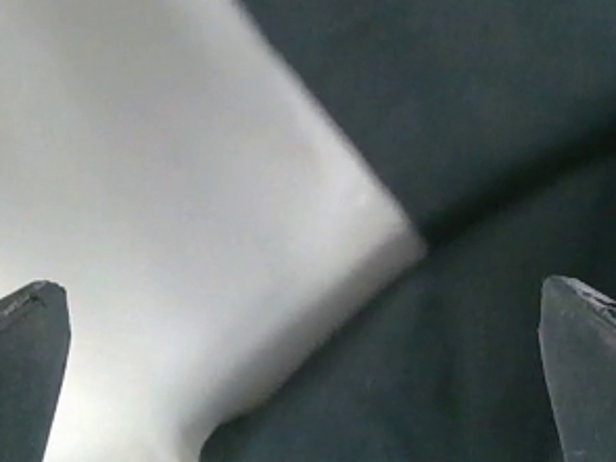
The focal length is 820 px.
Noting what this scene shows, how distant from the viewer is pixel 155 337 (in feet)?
0.775

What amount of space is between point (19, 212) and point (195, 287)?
0.051 m

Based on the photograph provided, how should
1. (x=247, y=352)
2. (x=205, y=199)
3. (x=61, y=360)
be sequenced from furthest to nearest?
(x=247, y=352), (x=205, y=199), (x=61, y=360)

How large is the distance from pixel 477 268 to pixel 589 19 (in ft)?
0.225

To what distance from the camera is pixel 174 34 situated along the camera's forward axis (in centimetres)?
18.7

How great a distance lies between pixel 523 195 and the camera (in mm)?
215

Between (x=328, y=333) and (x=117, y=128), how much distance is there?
0.287 ft

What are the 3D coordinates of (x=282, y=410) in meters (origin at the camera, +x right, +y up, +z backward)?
(-0.008, -0.053, -0.244)

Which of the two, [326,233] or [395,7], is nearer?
[395,7]

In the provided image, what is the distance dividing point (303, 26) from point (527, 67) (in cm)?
5.7

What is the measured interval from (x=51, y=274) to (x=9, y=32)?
6.8cm

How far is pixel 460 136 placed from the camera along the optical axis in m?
0.209

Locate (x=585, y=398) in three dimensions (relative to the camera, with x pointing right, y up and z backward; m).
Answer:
(0.042, -0.025, -0.126)

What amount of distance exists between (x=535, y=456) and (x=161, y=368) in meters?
0.108

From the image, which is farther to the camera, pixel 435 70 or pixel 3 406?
pixel 435 70

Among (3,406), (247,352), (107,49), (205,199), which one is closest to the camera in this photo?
(3,406)

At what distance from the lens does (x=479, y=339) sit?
0.714 ft

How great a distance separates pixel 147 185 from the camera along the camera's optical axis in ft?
0.684

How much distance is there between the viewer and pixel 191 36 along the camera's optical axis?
188mm

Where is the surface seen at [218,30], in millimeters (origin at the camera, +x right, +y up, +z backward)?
(-21, 47, -188)

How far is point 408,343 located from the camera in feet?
0.751

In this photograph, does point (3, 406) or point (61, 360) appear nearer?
point (3, 406)

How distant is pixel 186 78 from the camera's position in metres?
0.194
